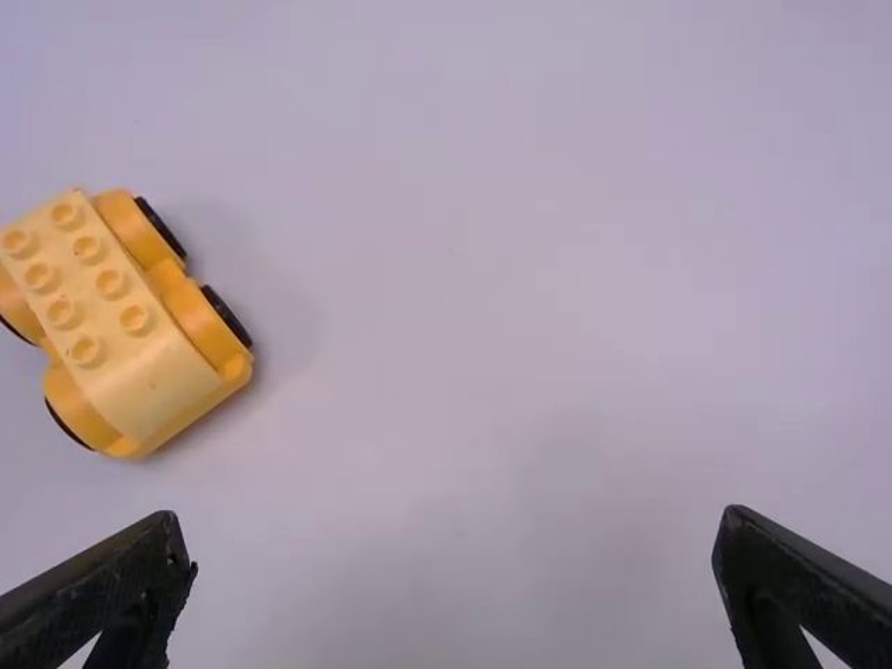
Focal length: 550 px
I need to center on the dark wheel at x=220, y=307. Shift left or right?
That's left.
How far is the dark wheel at x=220, y=307 in front of your fingers, counting only the gripper's forward direction?
About 0.098 metres along the axis.
